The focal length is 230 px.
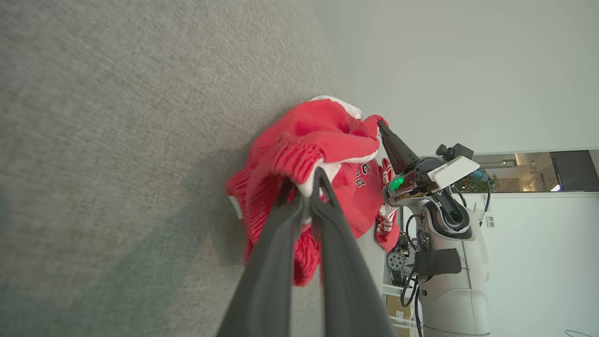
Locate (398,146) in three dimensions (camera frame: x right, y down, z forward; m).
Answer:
(0.134, -0.019, 0.310)

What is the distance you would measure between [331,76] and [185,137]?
0.740 feet

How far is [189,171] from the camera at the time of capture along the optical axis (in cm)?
11.4

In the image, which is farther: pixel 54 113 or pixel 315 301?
pixel 315 301

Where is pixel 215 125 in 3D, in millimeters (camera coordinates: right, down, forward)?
(-47, -20, 128)

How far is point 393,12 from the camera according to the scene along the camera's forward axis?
550 millimetres

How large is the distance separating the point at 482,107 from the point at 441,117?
13.2cm

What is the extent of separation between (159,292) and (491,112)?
3.427 ft

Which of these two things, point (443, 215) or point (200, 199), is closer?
point (200, 199)

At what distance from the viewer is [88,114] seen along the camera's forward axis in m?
0.080

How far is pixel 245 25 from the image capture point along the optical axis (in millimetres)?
152

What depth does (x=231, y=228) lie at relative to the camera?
0.137m

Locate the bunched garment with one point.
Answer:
(303,141)

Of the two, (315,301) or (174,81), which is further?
(315,301)

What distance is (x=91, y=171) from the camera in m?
0.081

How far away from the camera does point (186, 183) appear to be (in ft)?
0.369

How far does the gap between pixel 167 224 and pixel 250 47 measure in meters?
0.122

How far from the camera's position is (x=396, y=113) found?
2.930 ft
